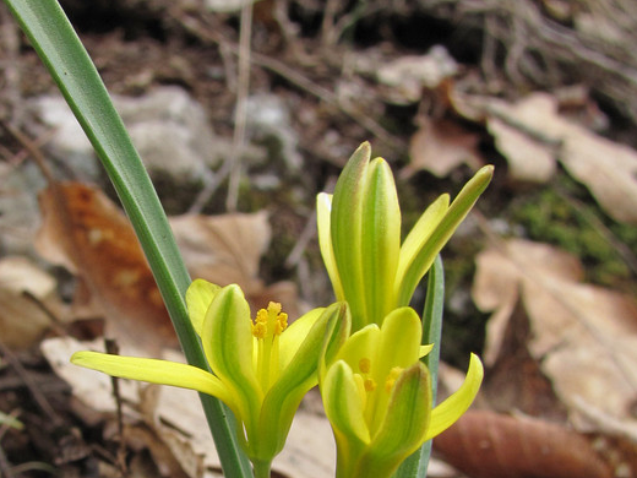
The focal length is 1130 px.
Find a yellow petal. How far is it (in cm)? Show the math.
Location: (157, 373)
Edge pixels: (74, 354), (237, 400)
Apparent size = sqrt((237 - 74)^2 + (400 - 354)^2) = 169 px
True size: about 2.0 cm
Depth = focal length * true size / apparent size = 1130 * 2.0 / 169 = 13.4 cm
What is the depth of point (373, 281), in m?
0.151
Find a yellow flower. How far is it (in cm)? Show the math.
Location: (241, 359)
Edge pixels: (75, 354), (317, 365)
Apparent size = sqrt((317 - 75)^2 + (365 - 354)^2) = 242 px
True size: about 3.1 cm
Depth = focal length * true size / apparent size = 1130 * 3.1 / 242 = 14.5 cm
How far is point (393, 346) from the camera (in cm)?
14.1
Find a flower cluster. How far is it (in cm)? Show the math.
Location: (332, 338)
Edge pixels: (243, 444), (490, 173)
Apparent size = sqrt((490 - 243)^2 + (444 - 173)^2) = 367 px
True size: about 4.6 cm
Depth = focal length * true size / apparent size = 1130 * 4.6 / 367 = 14.2 cm
